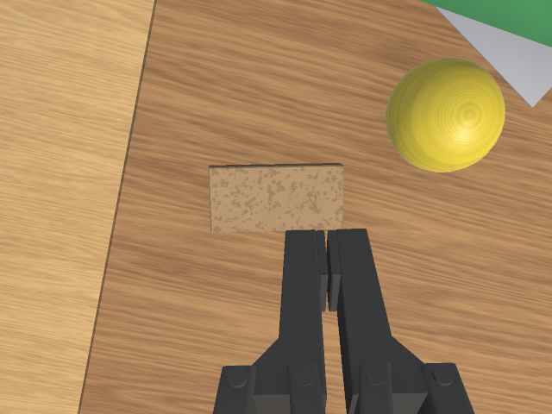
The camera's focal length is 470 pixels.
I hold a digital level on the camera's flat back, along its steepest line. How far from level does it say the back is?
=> 11 degrees
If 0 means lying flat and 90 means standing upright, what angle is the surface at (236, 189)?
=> 0 degrees
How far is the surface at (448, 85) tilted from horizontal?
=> 36 degrees
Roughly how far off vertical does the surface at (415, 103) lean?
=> 40 degrees
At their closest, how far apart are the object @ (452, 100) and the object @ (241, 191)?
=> 3.2 cm
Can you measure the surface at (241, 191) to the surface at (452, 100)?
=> 13.3 cm
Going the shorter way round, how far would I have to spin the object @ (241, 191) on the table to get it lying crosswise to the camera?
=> 1 degree
